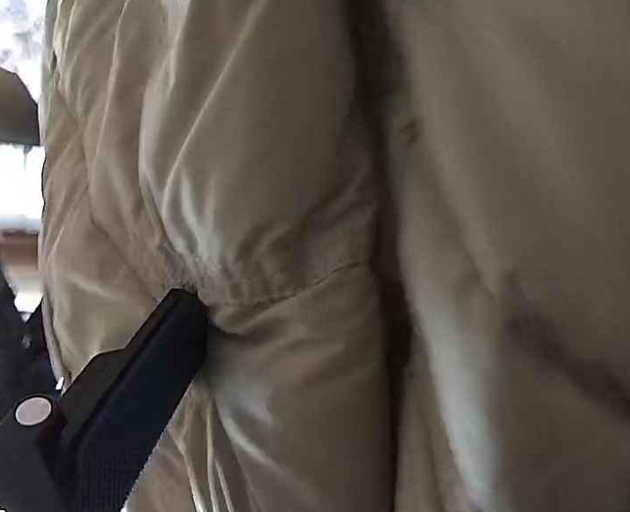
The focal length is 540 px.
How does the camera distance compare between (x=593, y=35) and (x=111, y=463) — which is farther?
(x=111, y=463)

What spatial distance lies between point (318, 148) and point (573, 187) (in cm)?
4.4

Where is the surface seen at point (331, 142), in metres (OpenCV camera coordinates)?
(0.003, -0.020, 0.095)

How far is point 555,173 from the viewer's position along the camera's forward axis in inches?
2.73

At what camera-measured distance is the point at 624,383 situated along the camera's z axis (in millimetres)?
69

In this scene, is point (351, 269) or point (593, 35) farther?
point (351, 269)

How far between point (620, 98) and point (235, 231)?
66 mm

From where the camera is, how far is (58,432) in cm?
8.4

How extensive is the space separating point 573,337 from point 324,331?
0.043m

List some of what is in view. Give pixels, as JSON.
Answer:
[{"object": "jacket", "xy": [435, 94]}]

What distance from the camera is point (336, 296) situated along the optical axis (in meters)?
0.096

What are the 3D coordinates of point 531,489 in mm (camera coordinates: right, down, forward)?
(29, 36, 71)

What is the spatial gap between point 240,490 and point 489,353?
0.065 m

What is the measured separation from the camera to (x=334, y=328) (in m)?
0.096

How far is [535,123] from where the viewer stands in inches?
2.79

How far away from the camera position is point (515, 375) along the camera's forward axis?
7.2 cm

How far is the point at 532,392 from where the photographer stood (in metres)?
0.071

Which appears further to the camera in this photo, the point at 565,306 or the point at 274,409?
the point at 274,409
